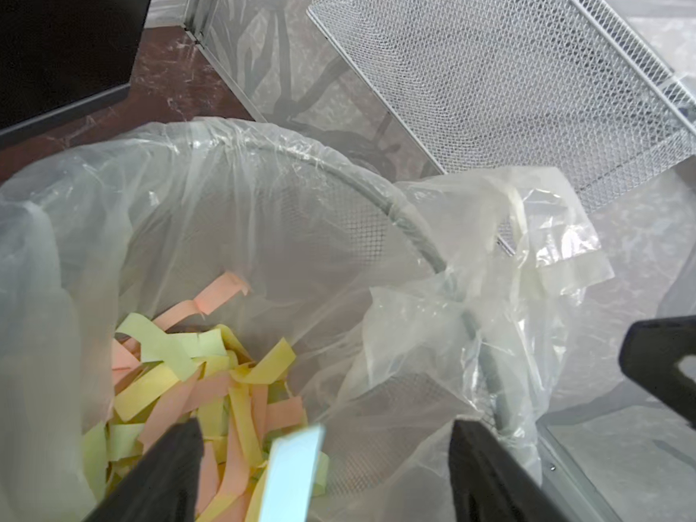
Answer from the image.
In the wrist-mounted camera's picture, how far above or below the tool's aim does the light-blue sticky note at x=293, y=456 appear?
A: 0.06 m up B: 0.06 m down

B: 0.06 m down

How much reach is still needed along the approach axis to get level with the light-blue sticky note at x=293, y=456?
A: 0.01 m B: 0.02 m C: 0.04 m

C: 0.04 m

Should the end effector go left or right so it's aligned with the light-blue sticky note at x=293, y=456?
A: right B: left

B: left

